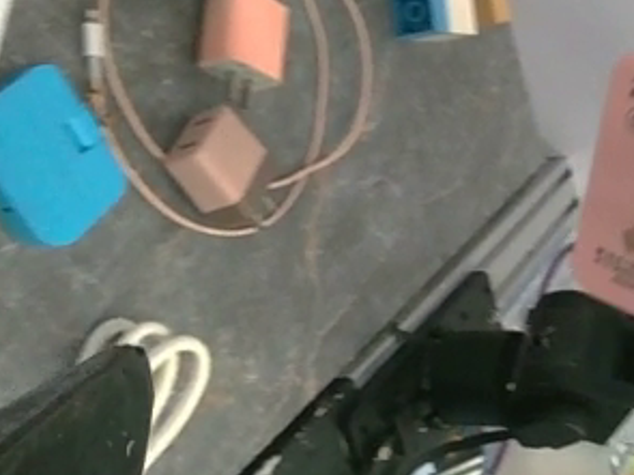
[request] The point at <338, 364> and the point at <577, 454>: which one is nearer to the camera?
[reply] point at <338, 364>
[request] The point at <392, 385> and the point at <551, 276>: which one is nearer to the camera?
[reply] point at <392, 385>
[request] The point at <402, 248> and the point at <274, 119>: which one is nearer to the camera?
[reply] point at <274, 119>
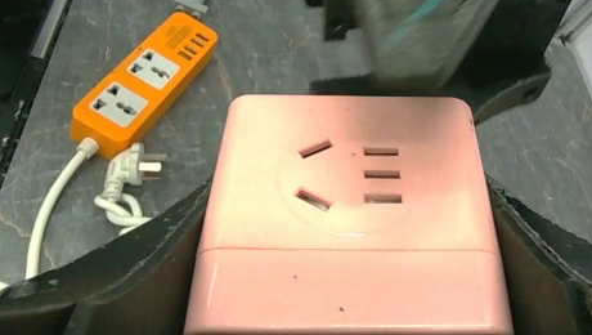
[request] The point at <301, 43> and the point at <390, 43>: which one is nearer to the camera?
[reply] point at <390, 43>
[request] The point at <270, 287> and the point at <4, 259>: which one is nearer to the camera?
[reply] point at <270, 287>
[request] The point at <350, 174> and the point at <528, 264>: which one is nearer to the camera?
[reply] point at <528, 264>
